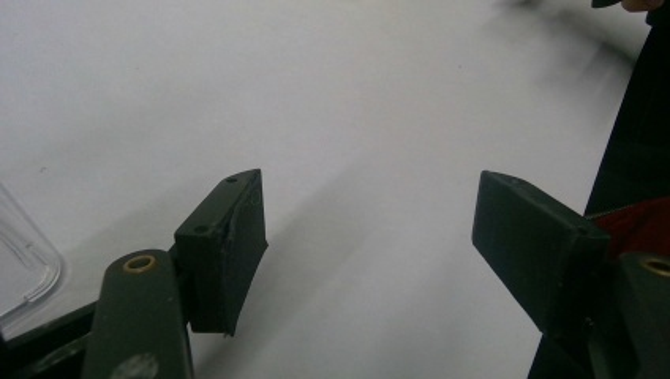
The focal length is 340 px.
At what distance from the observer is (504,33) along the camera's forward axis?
10.95 inches

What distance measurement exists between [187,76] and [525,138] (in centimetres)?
20.1

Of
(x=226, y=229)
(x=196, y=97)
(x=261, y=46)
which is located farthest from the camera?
(x=261, y=46)

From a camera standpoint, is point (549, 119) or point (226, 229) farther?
point (549, 119)

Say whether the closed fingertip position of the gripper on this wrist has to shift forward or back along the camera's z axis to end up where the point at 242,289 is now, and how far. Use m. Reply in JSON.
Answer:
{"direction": "back", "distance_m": 0.030}

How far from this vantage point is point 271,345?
0.384 feet

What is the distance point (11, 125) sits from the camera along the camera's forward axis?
124 mm

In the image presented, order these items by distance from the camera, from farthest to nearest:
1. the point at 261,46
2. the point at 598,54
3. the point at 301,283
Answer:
1. the point at 598,54
2. the point at 261,46
3. the point at 301,283

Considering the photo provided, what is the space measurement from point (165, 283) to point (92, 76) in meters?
0.127

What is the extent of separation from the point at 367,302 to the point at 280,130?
86 mm

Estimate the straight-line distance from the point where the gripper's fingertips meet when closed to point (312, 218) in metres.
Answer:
0.040

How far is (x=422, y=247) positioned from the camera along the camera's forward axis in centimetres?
15.5

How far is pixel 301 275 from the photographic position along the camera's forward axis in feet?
0.432

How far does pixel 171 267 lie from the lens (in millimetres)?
65

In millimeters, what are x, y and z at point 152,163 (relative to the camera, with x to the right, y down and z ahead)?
(-72, -10, 134)

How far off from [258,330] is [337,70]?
140 mm

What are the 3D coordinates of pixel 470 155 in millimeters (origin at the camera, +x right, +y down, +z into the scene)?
(76, -19, 194)

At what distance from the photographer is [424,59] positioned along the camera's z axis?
225 mm

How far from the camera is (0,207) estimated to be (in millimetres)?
110

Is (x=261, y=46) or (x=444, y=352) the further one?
(x=261, y=46)

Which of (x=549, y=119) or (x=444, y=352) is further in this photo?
(x=549, y=119)

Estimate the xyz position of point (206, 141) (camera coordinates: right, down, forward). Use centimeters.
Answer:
(-5.5, -2.1, 14.5)

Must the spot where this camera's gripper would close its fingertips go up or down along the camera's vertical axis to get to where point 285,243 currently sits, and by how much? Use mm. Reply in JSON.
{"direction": "down", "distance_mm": 19}

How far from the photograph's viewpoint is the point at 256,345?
11.6 centimetres

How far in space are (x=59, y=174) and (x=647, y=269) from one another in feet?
0.548

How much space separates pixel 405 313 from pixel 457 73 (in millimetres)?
166

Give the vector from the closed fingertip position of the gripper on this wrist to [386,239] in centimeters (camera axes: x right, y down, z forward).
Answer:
(1.3, 2.0, 3.9)
